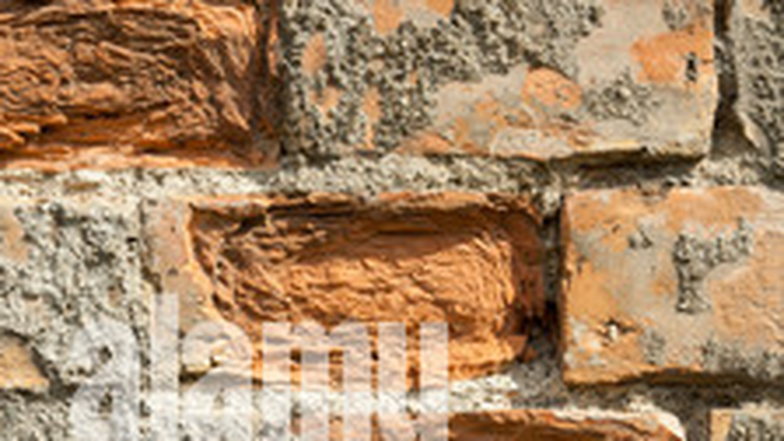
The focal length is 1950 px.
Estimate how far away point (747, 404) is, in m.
0.631
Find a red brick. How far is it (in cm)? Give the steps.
Location: (502, 61)
Edge pixels: (285, 54), (712, 61)
Size in pixels = sqrt((712 - 285)**2 + (61 - 54)**2) = 427 px
Real size ~ 13.7 cm
Distance = focal length * real size / size in pixels = 1950 * 13.7 / 427 = 62.6 cm
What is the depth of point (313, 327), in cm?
63.7
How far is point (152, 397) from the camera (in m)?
0.628
